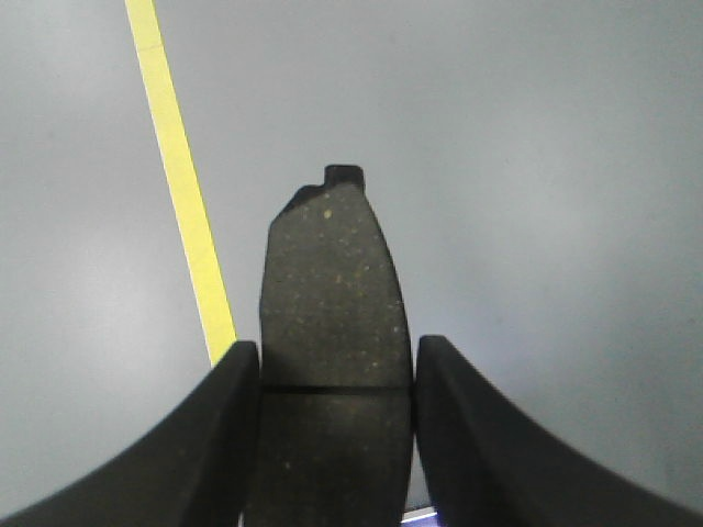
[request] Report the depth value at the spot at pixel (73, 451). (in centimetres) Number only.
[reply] 95.5
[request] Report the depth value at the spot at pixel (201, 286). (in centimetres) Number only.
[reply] 103.7
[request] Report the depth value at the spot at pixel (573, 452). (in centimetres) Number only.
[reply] 7.4
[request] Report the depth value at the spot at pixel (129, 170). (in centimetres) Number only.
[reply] 107.6
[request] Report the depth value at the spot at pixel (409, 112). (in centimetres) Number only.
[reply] 112.2
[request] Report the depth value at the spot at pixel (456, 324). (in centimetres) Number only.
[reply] 102.7
